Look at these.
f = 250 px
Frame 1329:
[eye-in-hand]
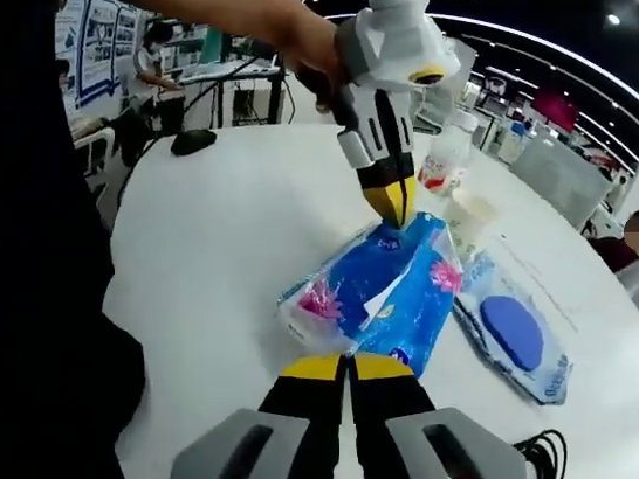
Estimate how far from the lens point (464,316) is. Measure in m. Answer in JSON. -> {"value_m": 0.229}
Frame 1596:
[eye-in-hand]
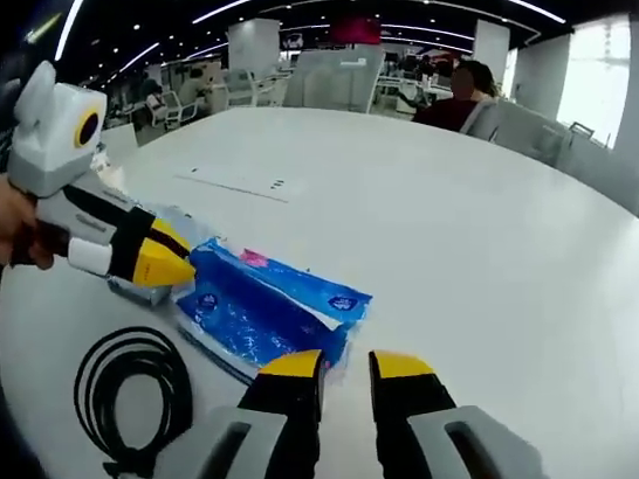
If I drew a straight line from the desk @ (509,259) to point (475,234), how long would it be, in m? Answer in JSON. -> {"value_m": 0.058}
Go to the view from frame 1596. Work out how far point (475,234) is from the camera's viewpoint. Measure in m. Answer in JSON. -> {"value_m": 0.277}
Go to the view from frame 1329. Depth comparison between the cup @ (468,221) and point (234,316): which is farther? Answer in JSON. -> {"value": "cup @ (468,221)"}
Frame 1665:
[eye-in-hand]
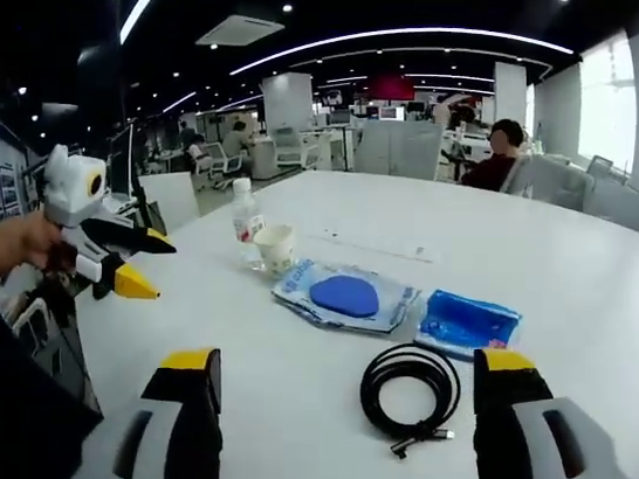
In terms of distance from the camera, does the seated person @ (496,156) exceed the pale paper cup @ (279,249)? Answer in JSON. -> {"value": true}
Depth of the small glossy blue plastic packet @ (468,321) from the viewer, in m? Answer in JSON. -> {"value_m": 0.272}
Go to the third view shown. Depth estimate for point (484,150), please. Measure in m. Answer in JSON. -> {"value_m": 2.399}
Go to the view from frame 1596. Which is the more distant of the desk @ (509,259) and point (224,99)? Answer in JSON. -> {"value": "point (224,99)"}
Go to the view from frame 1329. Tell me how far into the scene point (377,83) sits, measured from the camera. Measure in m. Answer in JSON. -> {"value_m": 0.153}
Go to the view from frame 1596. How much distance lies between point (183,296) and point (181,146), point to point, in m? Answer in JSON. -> {"value_m": 0.588}
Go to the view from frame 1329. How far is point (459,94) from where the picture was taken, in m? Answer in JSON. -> {"value_m": 3.287}
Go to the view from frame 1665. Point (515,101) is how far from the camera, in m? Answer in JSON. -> {"value_m": 3.442}
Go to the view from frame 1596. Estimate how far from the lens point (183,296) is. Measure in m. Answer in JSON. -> {"value_m": 0.185}
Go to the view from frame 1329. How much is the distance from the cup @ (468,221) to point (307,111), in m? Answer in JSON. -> {"value_m": 2.244}
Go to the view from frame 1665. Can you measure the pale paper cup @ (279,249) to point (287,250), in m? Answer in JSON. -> {"value_m": 0.016}
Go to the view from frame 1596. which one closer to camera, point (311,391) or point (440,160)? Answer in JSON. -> {"value": "point (311,391)"}
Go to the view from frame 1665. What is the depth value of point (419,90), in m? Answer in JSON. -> {"value_m": 4.847}
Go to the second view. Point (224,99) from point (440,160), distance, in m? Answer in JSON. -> {"value_m": 3.854}
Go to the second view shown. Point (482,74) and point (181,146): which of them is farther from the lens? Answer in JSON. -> {"value": "point (482,74)"}
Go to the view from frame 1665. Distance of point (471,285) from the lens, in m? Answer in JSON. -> {"value_m": 0.375}
